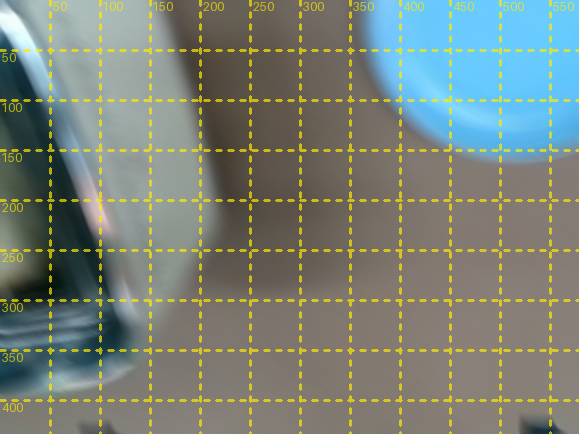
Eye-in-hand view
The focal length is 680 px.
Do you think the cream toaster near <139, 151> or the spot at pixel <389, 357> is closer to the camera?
cream toaster near <139, 151>
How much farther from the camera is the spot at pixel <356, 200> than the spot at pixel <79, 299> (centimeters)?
13.7
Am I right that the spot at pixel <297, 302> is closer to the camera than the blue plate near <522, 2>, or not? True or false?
false
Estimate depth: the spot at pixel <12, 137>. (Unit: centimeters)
35.5
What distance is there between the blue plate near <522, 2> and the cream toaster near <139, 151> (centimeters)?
26.7
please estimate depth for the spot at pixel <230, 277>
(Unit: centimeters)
58.2
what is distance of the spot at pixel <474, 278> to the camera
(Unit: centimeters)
54.4
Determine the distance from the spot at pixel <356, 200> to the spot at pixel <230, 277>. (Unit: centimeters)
12.9
